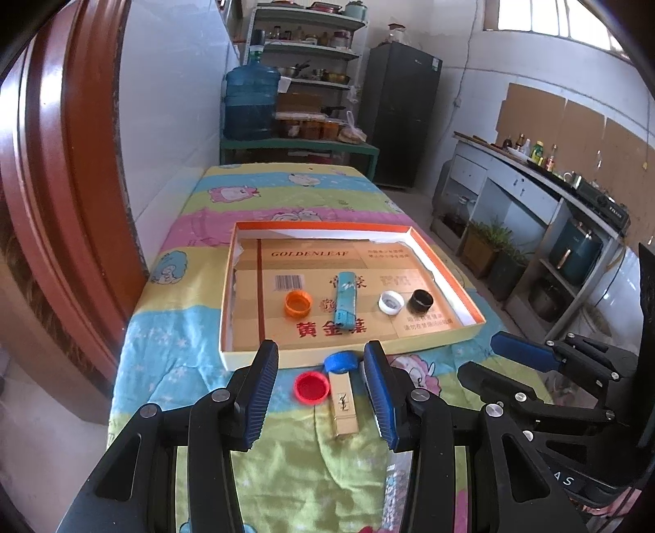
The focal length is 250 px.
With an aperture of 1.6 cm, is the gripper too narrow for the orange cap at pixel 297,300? yes
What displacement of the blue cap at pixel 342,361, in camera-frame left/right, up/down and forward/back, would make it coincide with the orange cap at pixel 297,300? 4.7 cm left, 4.9 cm up, 7.1 cm forward
